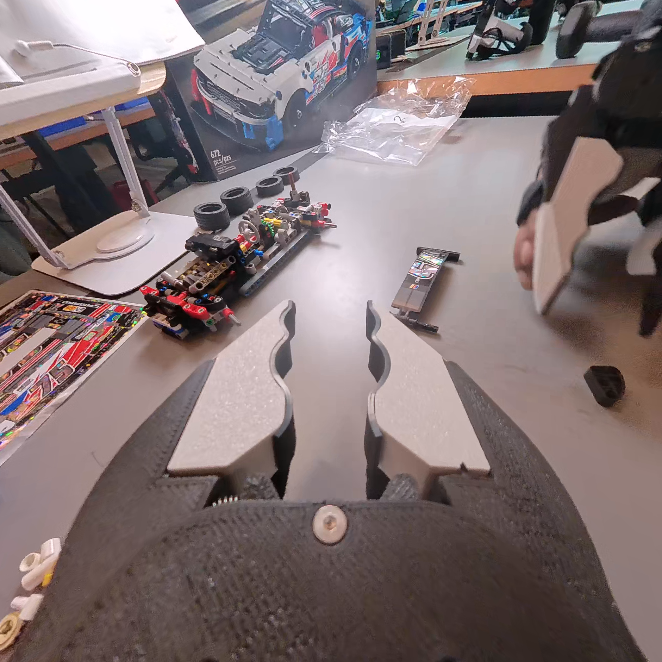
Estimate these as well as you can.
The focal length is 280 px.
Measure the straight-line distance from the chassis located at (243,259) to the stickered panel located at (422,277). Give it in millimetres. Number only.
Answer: 162
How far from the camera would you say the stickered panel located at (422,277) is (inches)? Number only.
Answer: 9.5
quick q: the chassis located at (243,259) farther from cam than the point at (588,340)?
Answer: yes
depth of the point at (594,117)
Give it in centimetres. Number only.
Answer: 16.3
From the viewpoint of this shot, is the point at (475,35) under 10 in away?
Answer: no
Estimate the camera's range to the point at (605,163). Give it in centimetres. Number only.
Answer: 15.9
